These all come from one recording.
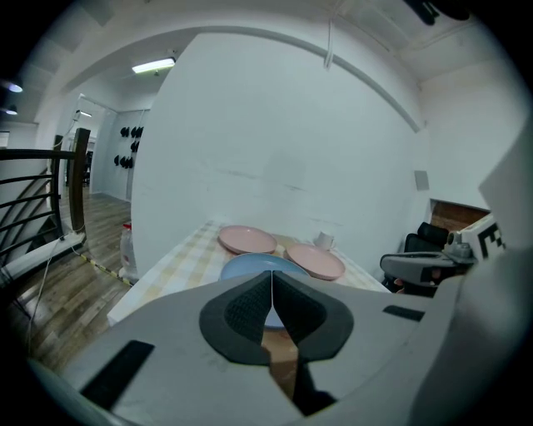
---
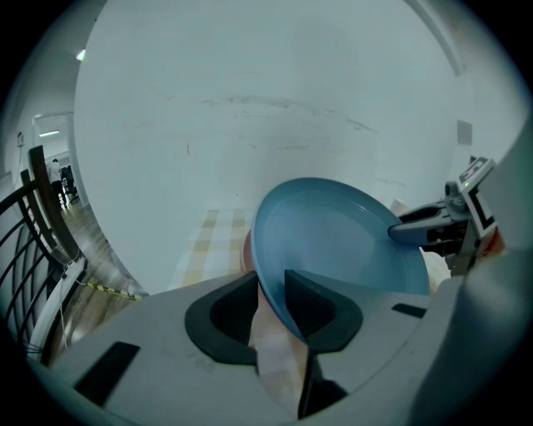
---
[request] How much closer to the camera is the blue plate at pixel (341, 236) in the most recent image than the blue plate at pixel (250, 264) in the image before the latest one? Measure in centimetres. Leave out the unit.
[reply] 19.0
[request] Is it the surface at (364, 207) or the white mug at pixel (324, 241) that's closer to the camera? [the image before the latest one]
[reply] white mug at pixel (324, 241)
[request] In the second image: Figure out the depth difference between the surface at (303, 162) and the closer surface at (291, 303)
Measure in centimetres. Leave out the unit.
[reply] 22.9
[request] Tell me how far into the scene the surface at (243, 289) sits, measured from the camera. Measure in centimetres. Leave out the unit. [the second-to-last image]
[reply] 7.1
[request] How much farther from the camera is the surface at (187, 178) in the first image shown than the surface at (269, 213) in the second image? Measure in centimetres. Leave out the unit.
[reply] 45.3
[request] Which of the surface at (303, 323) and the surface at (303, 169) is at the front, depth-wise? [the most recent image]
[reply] surface at (303, 323)
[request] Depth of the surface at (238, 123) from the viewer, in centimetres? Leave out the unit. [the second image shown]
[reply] 24.6
